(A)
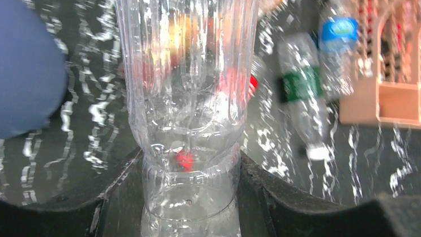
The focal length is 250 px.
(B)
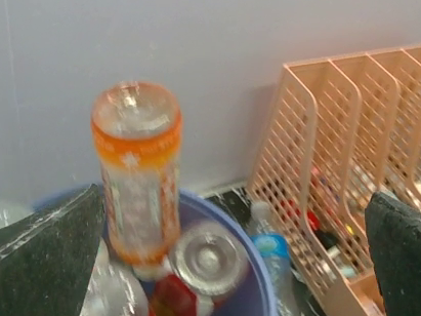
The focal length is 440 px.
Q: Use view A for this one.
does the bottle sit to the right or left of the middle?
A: right
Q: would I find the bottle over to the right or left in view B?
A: left
